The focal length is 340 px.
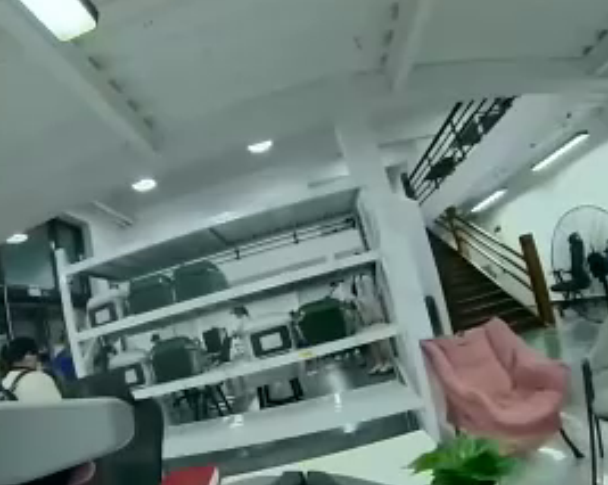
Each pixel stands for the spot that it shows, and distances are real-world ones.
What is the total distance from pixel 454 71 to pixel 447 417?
108.82 inches

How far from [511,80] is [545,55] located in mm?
567

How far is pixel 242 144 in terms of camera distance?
282.2 centimetres

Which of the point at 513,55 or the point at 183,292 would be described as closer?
the point at 183,292

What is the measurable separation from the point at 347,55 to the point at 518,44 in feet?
5.121

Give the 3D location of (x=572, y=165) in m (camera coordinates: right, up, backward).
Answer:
(3.906, 1.270, -4.369)

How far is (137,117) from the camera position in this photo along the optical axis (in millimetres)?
2428

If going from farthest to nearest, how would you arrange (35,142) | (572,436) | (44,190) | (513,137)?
(513,137) → (44,190) → (35,142) → (572,436)

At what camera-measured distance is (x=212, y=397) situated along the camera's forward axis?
13.564 ft

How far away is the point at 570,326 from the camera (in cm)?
408.4

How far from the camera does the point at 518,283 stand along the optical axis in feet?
16.160

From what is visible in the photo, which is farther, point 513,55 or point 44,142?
point 513,55

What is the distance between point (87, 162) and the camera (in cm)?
277.3

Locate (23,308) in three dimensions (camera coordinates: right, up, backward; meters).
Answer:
(-5.196, -1.034, -5.261)

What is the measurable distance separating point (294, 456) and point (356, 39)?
309.9 cm

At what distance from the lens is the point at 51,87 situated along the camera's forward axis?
1.882 metres

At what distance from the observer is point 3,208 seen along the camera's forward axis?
8.936ft

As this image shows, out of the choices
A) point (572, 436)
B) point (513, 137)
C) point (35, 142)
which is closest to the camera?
point (572, 436)

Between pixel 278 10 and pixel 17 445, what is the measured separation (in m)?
2.410

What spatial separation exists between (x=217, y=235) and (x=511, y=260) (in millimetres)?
4744

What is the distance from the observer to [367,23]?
2.249 metres

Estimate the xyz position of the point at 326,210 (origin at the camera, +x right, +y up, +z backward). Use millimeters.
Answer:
(155, 220, -2368)

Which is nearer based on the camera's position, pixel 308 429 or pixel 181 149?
pixel 308 429
